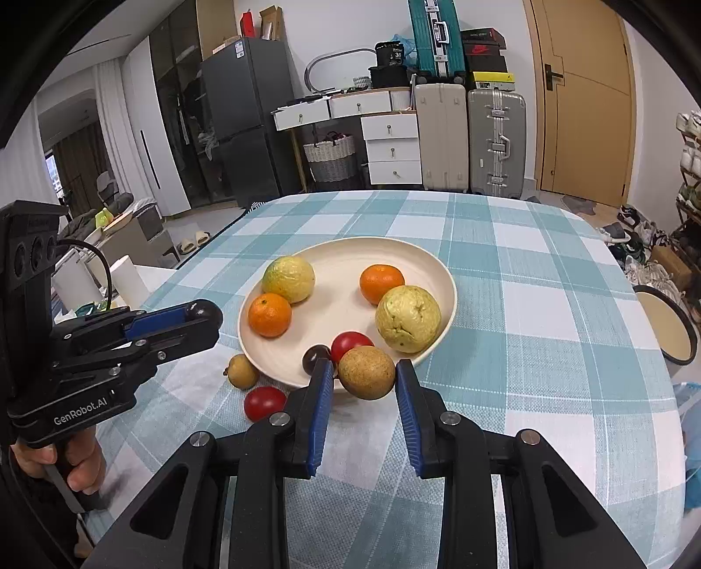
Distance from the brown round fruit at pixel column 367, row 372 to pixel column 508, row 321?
6.9 in
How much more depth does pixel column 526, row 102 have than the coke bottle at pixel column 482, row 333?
Coke bottle not visible
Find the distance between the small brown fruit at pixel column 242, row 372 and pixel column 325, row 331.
3.4 in
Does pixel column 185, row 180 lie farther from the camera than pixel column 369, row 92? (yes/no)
Yes
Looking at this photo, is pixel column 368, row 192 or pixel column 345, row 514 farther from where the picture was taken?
Pixel column 368, row 192
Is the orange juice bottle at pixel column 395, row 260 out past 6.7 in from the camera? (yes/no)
Not found
